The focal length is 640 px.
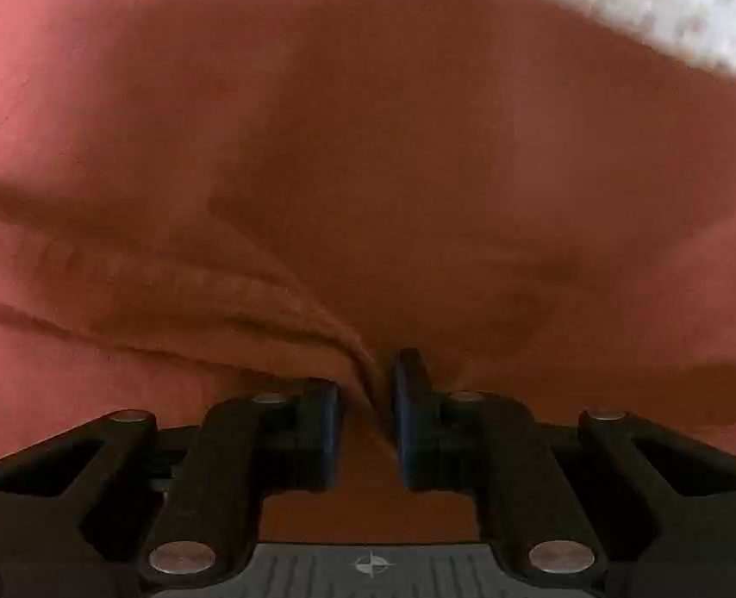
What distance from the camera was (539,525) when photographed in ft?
0.227

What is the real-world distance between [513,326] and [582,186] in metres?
0.047

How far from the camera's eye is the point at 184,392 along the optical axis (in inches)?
6.11

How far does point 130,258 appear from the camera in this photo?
0.524 ft

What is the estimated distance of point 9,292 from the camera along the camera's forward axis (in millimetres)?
155

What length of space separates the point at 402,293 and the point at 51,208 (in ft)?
0.325

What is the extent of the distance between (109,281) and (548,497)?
0.125m

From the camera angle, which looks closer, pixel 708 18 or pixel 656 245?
pixel 656 245

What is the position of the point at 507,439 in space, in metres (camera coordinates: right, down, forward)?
(0.020, 0.021, 0.092)

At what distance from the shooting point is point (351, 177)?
0.565 ft

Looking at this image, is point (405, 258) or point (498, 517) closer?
point (498, 517)

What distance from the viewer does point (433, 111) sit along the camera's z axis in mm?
177

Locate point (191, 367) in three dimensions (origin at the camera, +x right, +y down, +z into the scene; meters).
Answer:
(-0.044, 0.018, 0.157)

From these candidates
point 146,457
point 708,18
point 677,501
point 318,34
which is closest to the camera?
point 677,501

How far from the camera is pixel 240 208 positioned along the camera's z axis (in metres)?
0.168

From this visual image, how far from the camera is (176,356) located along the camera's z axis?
0.516ft

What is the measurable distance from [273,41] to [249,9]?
0.045 feet

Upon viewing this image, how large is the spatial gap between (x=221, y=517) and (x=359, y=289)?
0.326ft

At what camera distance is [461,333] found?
0.166m

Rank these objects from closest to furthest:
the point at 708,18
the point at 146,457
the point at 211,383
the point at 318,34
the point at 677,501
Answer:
1. the point at 677,501
2. the point at 146,457
3. the point at 211,383
4. the point at 318,34
5. the point at 708,18

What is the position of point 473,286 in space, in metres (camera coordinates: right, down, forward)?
(0.028, -0.003, 0.170)

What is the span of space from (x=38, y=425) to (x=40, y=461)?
8.0 cm

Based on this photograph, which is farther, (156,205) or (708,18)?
(708,18)
